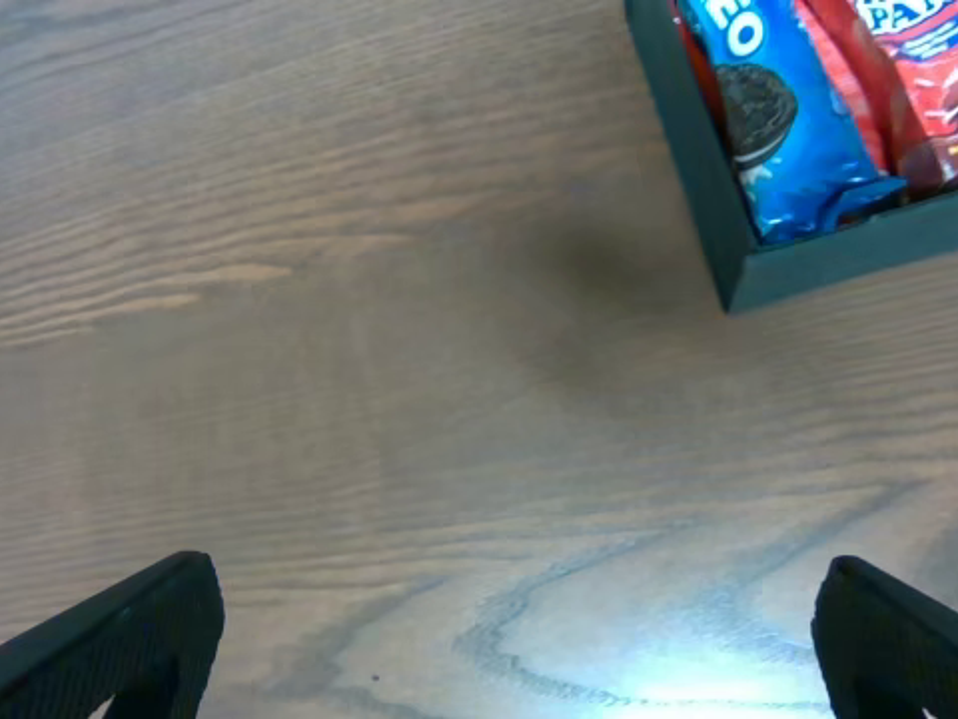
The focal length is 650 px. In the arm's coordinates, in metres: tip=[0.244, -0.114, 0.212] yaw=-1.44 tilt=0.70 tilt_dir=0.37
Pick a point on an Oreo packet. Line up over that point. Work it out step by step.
Oreo packet: pixel (815, 182)
Where the gripper would land: (600, 533)
Error right in the image ≈ 0.084 m
Error up in the image ≈ 0.125 m
Image right, in the arm's axes = (cos(yaw), sin(yaw)) = (cos(-1.44), sin(-1.44)) = (0.130, -0.991)
Image up, in the arm's axes = (-sin(yaw), cos(yaw)) = (0.991, 0.130)
Move = error right × image right + error up × image up = 0.084 × (0.130, -0.991) + 0.125 × (0.991, 0.130) = (0.135, -0.067) m
Goal = tip + move = (0.244, -0.114) + (0.135, -0.067) = (0.379, -0.181) m
Length of the move = √(0.135² + (-0.067)²) = 0.151 m
Lined up before the move (within 0.02 m)? 0.151 ≥ 0.02, so no
